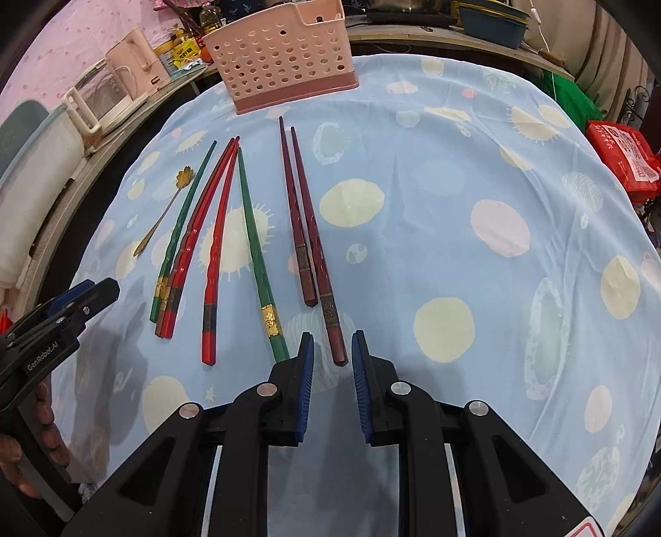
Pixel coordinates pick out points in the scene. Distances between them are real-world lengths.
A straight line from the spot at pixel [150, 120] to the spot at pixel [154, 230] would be 19.2 in long.
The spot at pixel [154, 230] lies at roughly 8.6 in from the camera.
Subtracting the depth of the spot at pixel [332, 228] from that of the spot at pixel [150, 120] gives 10.2 in.
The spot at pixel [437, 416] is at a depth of 2.5 in.
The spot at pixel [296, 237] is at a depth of 6.7 in.
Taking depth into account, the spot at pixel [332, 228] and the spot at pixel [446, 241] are 2.9 in apart.
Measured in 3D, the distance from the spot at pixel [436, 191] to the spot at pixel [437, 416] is 6.0 in.
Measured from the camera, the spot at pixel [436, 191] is 6.6 in away.
